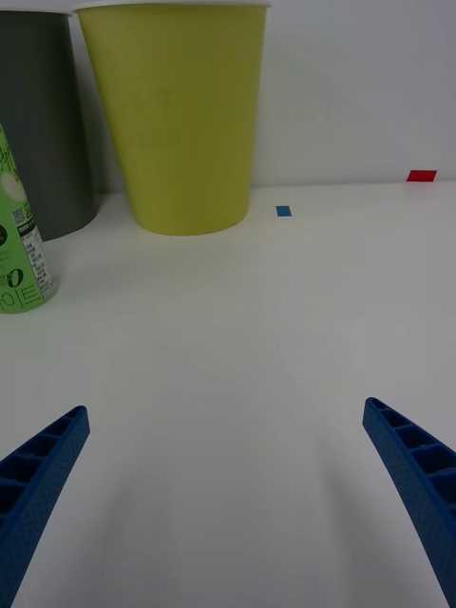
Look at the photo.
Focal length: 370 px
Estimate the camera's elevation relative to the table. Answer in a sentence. The camera is at 19.9cm.
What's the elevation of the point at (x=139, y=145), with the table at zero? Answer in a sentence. It's 10.8cm up.
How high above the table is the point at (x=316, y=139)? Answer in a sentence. It's 6.8cm up.
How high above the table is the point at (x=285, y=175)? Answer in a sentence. Its height is 1.5cm.
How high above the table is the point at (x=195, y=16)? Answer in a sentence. Its height is 21.6cm.
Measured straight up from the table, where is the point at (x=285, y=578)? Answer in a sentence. Its height is 0.0cm.
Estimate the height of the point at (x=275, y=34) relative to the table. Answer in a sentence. Its height is 20.2cm.
